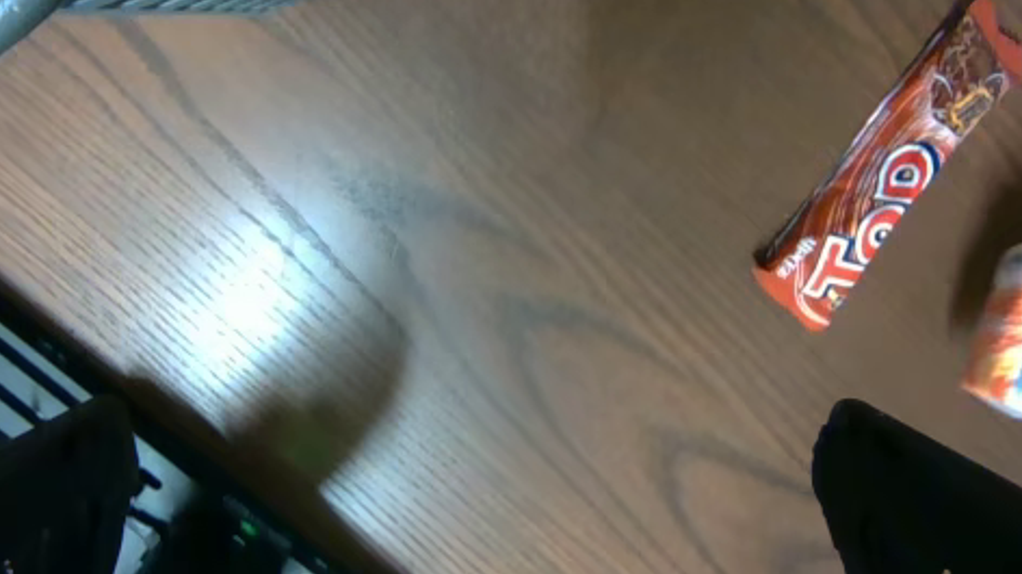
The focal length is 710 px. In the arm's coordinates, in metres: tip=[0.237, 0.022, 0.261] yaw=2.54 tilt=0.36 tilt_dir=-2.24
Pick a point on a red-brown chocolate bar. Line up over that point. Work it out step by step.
Red-brown chocolate bar: at (966, 70)
Spot straight below the gripper: (457, 201)
Gap right in the image ≈ 0.255 m
Gap up in the image ≈ 0.072 m
Image right, in the arm's axes = (cos(yaw), sin(yaw)) = (cos(2.54), sin(2.54)) = (-0.824, 0.566)
Image up, in the arm's axes = (-sin(yaw), cos(yaw)) = (-0.566, -0.824)
Move = gap right × image right + gap up × image up = 0.255 × (-0.824, 0.566) + 0.072 × (-0.566, -0.824) = (-0.251, 0.085) m
Target = tip + move = (0.237, 0.022) + (-0.251, 0.085) = (-0.014, 0.107) m
Distance to move = √((-0.251)² + 0.085²) = 0.265 m
Lined up to begin with (within 0.02 m)? 0.265 ≥ 0.02, so no
